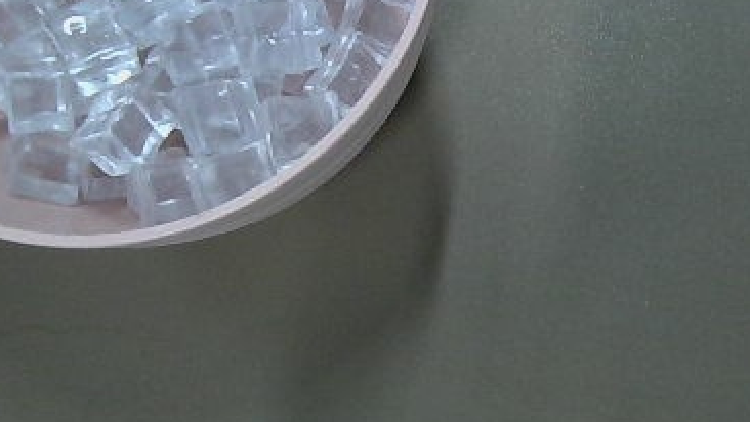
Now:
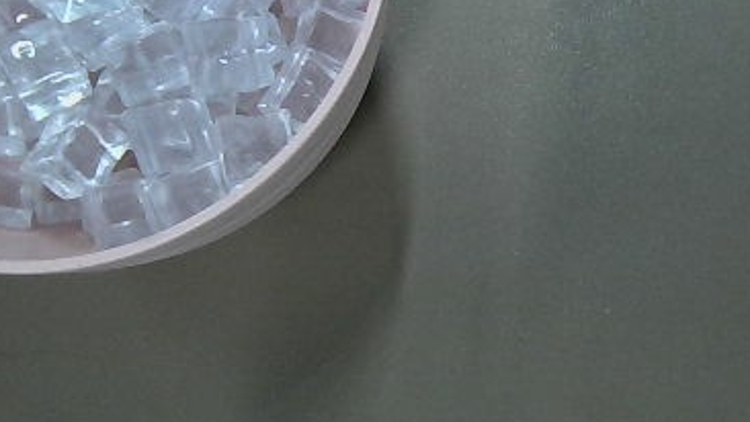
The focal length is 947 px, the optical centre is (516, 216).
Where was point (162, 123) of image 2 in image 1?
[210, 103]
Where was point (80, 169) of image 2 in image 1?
[128, 146]
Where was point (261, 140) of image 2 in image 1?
[307, 122]
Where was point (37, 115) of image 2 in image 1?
[87, 92]
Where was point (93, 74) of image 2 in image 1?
[142, 52]
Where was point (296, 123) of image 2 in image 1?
[342, 107]
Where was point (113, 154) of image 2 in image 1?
[160, 132]
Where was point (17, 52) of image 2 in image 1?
[68, 28]
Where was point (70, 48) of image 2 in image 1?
[120, 25]
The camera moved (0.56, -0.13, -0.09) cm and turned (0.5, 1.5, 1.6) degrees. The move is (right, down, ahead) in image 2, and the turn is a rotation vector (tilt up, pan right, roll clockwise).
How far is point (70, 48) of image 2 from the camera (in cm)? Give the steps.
Same point in image 1: (120, 25)
Lens distortion: small
With the camera's turn undone = (120, 25) rotated by (-0.5, -1.5, -1.6) degrees = (86, 43)
Parallax in x = 86 - 70 = 16 px
Pixels from centre = 86 - 516 = -430 px
Depth = (focal length * move right - pixels from centre * move ahead) / parallax = (947 * 0.56 - (-430) * (-0.09)) / 16 = (530.32 - 38.7) / 16 = 491.62 / 16 = 30.7 cm
